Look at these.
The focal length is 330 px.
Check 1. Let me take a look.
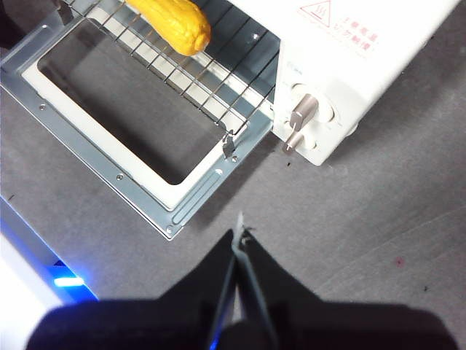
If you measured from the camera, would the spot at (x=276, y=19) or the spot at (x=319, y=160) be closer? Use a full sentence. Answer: From the camera's viewpoint, the closer of the spot at (x=276, y=19) and the spot at (x=319, y=160) is the spot at (x=276, y=19).
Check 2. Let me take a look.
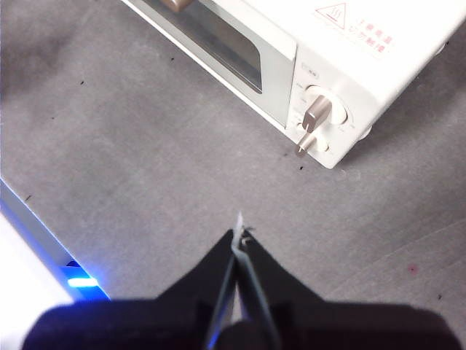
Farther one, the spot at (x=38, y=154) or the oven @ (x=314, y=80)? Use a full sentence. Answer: Of the spot at (x=38, y=154) and the oven @ (x=314, y=80), the one farther from the camera is the spot at (x=38, y=154).
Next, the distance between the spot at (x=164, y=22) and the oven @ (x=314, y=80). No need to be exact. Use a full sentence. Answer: Going straight from the spot at (x=164, y=22) to the oven @ (x=314, y=80) covers 9in.
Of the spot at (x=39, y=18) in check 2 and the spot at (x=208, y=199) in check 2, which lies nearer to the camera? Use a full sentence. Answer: Between the spot at (x=39, y=18) in check 2 and the spot at (x=208, y=199) in check 2, the one more in the foreground is the spot at (x=208, y=199) in check 2.
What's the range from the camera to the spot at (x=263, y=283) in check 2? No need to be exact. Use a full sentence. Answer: The distance between the lens and the spot at (x=263, y=283) in check 2 is 3in.
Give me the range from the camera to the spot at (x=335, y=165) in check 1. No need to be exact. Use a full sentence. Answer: The estimated depth of the spot at (x=335, y=165) in check 1 from the camera is 15in.
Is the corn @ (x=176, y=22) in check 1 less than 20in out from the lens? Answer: Yes.
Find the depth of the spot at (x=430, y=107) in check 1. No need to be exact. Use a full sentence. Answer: The picture puts the spot at (x=430, y=107) in check 1 at a depth of 15in.
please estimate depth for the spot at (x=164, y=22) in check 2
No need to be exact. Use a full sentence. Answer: From the lens, the spot at (x=164, y=22) in check 2 is about 15in away.
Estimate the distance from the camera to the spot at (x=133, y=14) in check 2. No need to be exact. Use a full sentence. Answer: By my estimate, the spot at (x=133, y=14) in check 2 is 18in from the camera.
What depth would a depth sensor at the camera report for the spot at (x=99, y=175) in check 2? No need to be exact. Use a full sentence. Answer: Seen from the camera, the spot at (x=99, y=175) in check 2 lies at a depth of 16in.
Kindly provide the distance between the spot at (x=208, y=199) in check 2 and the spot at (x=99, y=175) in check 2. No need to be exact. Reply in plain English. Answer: Straight-line distance, the spot at (x=208, y=199) in check 2 to the spot at (x=99, y=175) in check 2: 5in.
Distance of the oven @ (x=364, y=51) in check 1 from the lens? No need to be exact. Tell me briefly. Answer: The oven @ (x=364, y=51) in check 1 sits 7in from the camera.
